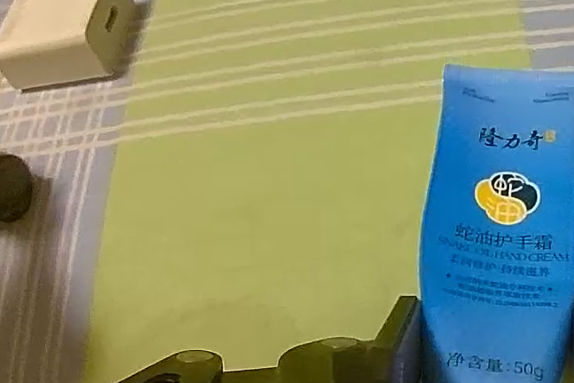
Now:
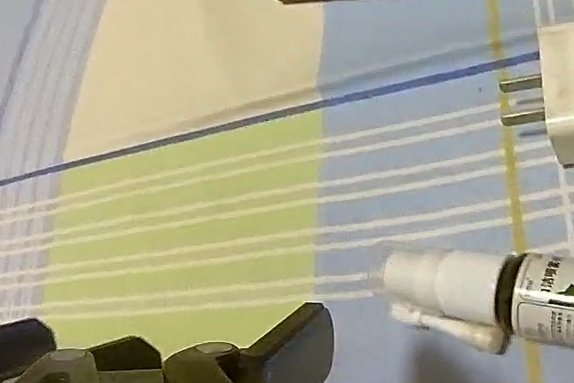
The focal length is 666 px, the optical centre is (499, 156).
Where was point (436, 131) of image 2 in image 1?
out of view
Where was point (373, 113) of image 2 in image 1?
out of view
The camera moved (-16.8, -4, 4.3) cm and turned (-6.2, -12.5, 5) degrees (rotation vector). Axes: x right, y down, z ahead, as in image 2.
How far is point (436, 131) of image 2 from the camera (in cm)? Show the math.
Match in image 1: out of view, so can't triangulate
Depth ≈ 22.9 cm
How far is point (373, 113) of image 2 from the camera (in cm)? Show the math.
Match in image 1: out of view, so can't triangulate
Depth ≈ 23.8 cm
